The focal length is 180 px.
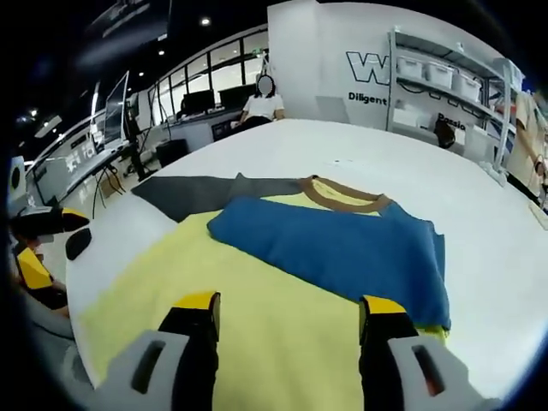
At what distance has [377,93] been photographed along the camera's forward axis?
5.713ft

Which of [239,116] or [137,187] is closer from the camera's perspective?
[137,187]

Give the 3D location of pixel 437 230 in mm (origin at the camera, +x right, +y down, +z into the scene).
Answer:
(223, 24, 195)

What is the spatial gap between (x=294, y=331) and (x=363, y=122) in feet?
8.496

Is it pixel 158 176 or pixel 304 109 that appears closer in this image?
pixel 158 176

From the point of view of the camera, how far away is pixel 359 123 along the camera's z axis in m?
2.098

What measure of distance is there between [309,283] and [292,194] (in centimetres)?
15.0

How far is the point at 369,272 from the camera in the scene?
157 mm

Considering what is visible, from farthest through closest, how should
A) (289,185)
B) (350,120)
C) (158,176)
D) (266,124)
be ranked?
1. (350,120)
2. (266,124)
3. (158,176)
4. (289,185)

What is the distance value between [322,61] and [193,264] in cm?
270.3

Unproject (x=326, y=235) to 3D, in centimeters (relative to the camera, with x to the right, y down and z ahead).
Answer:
(4.7, 2.4, 19.9)

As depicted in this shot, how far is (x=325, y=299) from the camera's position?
5.68 inches

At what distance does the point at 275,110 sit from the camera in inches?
74.09

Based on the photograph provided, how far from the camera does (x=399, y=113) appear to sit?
1348 mm

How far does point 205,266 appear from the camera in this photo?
6.95 inches

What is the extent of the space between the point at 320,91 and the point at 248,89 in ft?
4.587

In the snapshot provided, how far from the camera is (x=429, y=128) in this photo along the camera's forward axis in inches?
57.01
